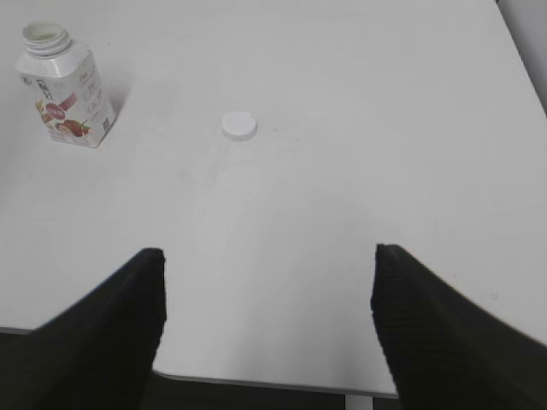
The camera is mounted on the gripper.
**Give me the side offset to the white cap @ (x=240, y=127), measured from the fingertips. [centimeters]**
2.8 cm to the left.

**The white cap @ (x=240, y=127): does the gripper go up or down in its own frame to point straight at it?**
Down.

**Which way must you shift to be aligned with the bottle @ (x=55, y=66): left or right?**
Left.

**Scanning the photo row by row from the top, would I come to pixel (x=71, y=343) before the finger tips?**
No.

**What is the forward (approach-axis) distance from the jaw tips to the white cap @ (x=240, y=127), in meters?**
0.360 m.

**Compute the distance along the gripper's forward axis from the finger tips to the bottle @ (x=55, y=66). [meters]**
0.300 m.

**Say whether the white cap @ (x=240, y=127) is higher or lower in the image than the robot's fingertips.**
Higher.

